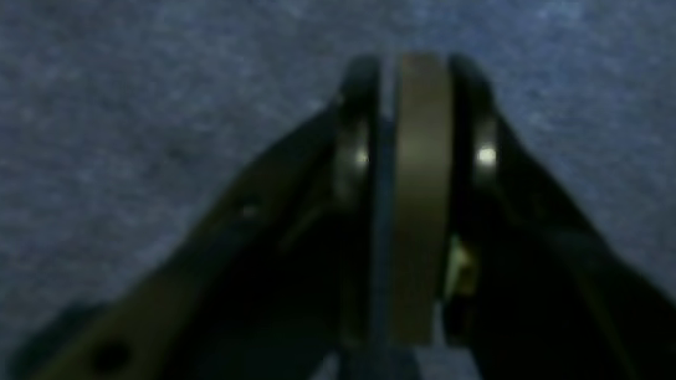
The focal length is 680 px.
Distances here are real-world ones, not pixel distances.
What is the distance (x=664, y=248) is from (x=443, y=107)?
12.1 centimetres

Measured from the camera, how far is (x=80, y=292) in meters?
0.14

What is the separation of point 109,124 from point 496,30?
9.4cm

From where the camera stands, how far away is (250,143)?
0.15 m

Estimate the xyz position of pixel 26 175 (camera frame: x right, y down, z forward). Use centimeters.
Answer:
(-5.7, -0.3, 13.2)

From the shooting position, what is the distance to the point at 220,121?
0.14m

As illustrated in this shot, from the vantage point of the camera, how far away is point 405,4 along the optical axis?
0.517 ft

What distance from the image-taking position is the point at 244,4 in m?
0.14

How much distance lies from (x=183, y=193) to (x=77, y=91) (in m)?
0.03

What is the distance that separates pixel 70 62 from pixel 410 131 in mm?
73

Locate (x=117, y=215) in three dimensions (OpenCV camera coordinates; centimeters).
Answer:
(-4.3, 0.5, 13.9)

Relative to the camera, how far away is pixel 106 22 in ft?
0.44

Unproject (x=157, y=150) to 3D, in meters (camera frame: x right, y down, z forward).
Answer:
(-0.036, -0.008, 0.141)

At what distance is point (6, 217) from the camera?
0.13m

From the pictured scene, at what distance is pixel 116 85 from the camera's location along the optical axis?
5.39 inches

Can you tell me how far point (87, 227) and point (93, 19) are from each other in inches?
1.58

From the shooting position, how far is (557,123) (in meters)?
0.17
